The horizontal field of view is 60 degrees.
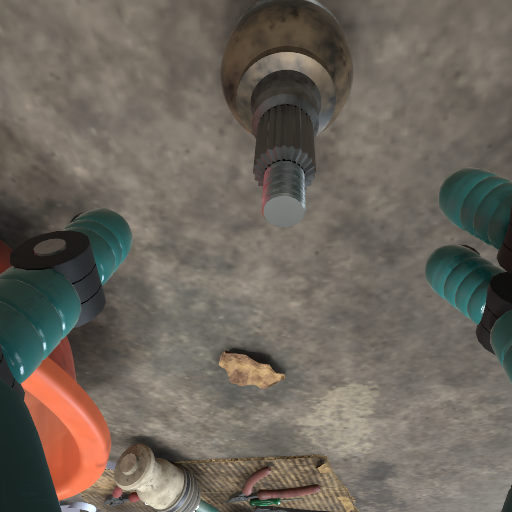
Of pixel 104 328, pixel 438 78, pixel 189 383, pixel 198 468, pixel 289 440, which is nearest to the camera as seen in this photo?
pixel 438 78

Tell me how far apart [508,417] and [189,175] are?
50.3cm

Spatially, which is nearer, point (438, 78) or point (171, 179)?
point (438, 78)

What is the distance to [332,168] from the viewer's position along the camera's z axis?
0.309 metres

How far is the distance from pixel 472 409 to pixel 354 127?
425mm

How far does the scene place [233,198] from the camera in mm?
333

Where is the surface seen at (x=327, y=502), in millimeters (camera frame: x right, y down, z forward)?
(132, 454, 821)

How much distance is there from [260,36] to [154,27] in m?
0.078

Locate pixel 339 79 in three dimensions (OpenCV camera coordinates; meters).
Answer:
(0.040, -0.085, 0.216)

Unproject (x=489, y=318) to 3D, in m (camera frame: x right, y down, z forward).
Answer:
(0.057, 0.015, 0.109)

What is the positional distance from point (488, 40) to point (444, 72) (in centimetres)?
2.6

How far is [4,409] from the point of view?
6.8cm

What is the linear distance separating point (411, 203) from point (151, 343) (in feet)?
0.997

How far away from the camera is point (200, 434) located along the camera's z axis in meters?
0.644

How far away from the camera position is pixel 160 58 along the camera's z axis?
0.262m

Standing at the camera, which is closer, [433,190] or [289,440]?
[433,190]

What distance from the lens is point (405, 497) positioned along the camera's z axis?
31.08 inches

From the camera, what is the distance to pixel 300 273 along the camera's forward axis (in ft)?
1.272

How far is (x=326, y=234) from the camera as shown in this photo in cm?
35.4

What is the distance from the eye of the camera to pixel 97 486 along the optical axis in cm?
83.0

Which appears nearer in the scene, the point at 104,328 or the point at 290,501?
the point at 104,328

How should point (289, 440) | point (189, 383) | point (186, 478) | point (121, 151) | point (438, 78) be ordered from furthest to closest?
point (186, 478), point (289, 440), point (189, 383), point (121, 151), point (438, 78)

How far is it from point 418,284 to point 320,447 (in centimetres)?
37.1
